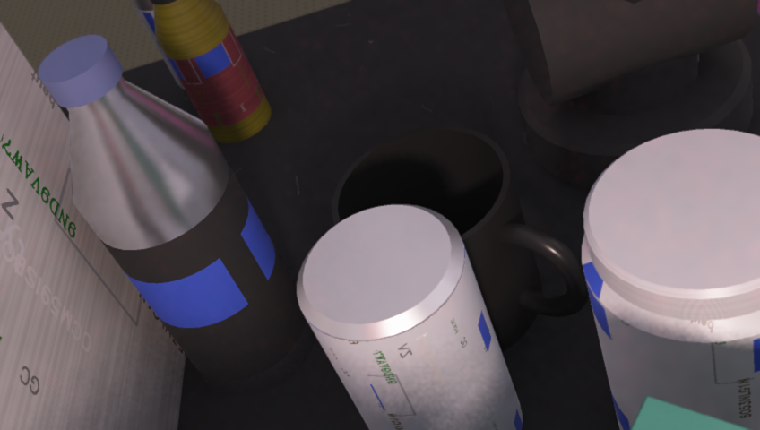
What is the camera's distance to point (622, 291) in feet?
1.008

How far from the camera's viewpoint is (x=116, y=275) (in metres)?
0.461

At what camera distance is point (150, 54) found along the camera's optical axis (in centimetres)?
232.1

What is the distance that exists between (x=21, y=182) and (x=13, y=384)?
89 millimetres

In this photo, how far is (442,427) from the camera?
376 millimetres

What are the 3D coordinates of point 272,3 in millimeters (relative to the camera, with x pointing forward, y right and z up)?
(2317, -264, 518)

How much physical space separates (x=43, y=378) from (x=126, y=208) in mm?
75

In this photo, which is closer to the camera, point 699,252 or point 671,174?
point 699,252

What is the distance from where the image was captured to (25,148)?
1.339 ft

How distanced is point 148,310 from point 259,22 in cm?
186.2

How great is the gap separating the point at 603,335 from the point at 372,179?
165 millimetres

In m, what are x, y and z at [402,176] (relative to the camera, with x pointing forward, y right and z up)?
(0.479, 0.012, 0.019)

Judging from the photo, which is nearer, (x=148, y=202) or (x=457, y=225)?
(x=148, y=202)

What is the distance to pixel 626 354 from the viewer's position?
328 mm

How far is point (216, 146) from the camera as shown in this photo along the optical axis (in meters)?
0.421

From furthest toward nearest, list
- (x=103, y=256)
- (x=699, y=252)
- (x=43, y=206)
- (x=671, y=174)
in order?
1. (x=103, y=256)
2. (x=43, y=206)
3. (x=671, y=174)
4. (x=699, y=252)

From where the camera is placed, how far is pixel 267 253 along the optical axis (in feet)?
1.493
